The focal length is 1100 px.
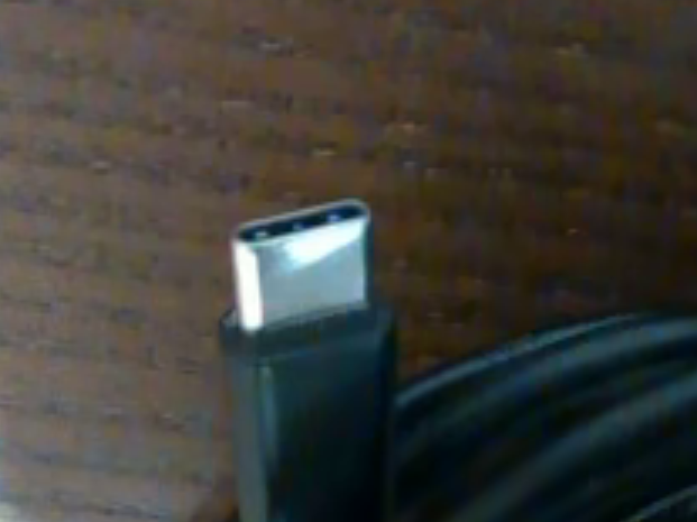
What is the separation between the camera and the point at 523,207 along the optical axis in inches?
3.15

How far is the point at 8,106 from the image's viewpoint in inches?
3.07

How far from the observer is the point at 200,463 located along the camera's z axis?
8.7cm

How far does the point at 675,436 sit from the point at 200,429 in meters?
0.04

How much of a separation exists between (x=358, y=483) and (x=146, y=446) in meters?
0.02

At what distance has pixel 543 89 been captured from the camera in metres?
0.08

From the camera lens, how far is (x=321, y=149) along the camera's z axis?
0.258ft

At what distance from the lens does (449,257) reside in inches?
3.19

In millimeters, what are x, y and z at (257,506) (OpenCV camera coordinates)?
(-6, 17, 76)

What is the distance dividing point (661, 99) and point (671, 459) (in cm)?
2.6

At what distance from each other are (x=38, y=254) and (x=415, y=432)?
31 millimetres

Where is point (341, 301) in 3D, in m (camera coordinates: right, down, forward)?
(0.000, 0.003, 0.073)

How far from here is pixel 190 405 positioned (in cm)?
8.5

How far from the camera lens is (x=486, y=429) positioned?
0.267ft

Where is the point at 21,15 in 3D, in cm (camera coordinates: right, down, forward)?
(-2.2, -1.6, 7.6)

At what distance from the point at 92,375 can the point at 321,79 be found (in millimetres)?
29

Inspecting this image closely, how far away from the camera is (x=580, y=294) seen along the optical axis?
0.08 metres
